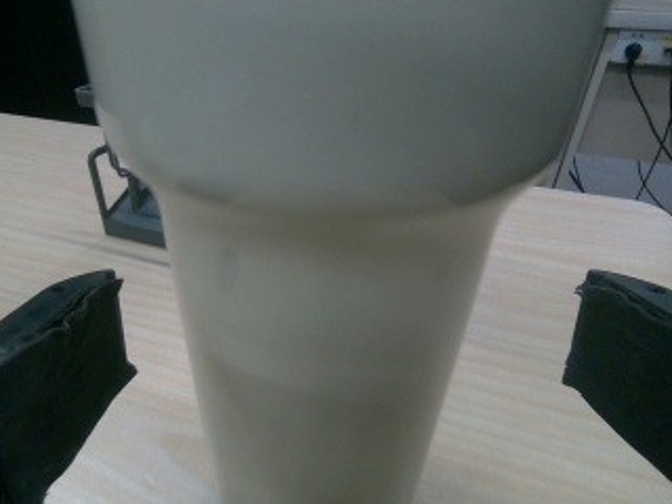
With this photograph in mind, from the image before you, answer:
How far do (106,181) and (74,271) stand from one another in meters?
0.148

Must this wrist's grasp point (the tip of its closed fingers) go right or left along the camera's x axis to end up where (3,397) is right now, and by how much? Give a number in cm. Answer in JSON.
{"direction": "left", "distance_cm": 4.4}

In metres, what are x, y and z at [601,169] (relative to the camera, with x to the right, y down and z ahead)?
(0.832, -0.261, 1.495)

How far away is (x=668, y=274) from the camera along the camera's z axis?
0.324 metres

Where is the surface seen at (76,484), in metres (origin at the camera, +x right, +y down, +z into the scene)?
(-0.101, 0.091, 0.170)

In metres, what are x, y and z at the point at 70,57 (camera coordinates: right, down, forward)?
(-0.794, -0.581, 1.298)

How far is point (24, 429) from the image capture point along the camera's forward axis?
0.197 feet

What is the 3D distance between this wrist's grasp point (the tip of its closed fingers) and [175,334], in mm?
161

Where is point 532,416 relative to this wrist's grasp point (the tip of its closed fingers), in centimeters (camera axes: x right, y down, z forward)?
(8.9, 6.9, 10.2)

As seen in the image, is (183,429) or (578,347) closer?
(578,347)

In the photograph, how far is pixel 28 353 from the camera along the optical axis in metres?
0.060

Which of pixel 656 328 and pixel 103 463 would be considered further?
pixel 103 463

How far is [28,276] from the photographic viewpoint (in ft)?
0.909

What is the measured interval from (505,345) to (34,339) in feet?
0.778

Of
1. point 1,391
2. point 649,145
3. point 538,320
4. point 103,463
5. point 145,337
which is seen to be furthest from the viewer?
point 649,145

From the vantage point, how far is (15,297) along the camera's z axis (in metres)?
0.259

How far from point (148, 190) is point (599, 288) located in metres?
0.313

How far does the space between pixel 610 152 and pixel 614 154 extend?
0.043 ft

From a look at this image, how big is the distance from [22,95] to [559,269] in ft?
4.953

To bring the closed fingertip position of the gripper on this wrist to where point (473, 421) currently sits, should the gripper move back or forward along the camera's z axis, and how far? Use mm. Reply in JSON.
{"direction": "forward", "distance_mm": 97}

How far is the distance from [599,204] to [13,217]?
48.7cm

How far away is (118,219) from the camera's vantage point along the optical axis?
31.7cm

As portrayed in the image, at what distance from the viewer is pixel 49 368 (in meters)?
0.065

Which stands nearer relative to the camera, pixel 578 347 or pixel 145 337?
pixel 578 347

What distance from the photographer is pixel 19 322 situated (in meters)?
0.065

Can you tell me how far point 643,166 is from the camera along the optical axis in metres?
1.446

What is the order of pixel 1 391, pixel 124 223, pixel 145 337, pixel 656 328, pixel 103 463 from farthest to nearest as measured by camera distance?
pixel 124 223
pixel 145 337
pixel 103 463
pixel 656 328
pixel 1 391
